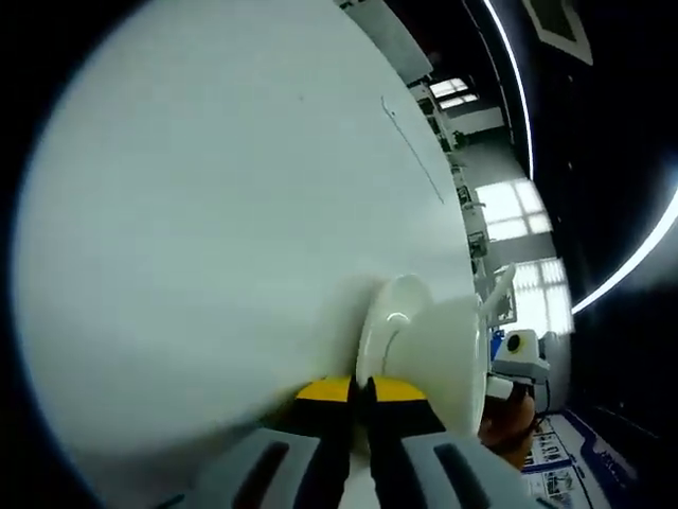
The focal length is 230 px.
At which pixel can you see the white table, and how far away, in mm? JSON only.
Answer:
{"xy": [212, 212], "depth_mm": 69}

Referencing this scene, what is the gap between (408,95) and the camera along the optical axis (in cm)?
55.4

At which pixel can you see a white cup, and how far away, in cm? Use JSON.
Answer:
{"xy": [445, 355], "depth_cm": 10.2}

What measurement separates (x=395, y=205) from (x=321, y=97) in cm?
12.8

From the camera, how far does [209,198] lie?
0.223ft

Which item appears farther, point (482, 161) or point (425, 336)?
point (482, 161)

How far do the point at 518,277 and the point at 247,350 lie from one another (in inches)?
192.99

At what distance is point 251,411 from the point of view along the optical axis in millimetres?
68

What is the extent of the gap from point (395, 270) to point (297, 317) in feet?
0.37

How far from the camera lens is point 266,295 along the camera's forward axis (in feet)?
0.28

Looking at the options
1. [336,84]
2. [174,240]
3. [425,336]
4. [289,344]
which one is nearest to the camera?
[174,240]

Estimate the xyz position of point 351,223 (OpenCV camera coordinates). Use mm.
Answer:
(-3, -34, 145)

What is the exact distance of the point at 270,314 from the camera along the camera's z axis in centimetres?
8.6

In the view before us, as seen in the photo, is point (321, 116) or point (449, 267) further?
point (449, 267)

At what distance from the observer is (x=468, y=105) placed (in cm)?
398.9

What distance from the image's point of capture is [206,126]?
0.211ft

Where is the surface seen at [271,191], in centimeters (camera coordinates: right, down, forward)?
(-3.9, -3.9, 9.4)

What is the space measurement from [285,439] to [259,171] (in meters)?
0.11

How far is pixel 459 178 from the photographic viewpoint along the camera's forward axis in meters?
3.61
